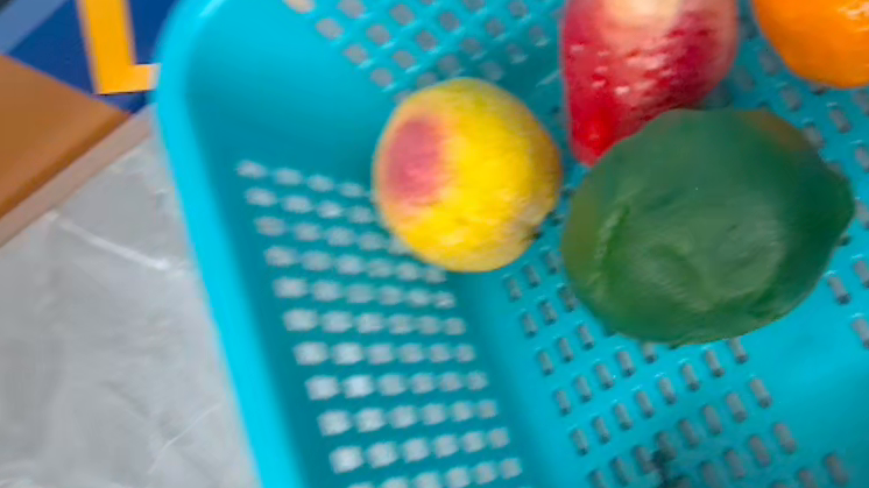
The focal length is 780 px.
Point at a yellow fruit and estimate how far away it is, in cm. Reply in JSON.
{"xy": [467, 168], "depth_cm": 25.6}
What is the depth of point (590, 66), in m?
0.260
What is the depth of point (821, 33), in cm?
23.2
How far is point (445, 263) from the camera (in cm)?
27.4
